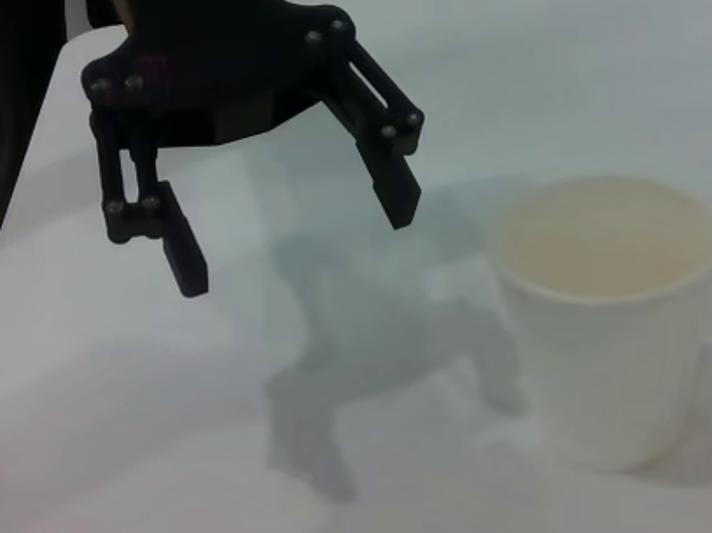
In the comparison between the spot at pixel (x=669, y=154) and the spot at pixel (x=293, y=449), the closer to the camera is the spot at pixel (x=293, y=449).
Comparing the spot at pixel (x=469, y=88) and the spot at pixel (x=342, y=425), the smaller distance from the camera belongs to the spot at pixel (x=342, y=425).
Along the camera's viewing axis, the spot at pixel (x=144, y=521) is 39 cm out.
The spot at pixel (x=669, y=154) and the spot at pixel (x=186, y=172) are 26 cm apart.
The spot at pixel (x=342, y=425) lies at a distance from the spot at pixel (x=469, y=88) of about 28 cm.
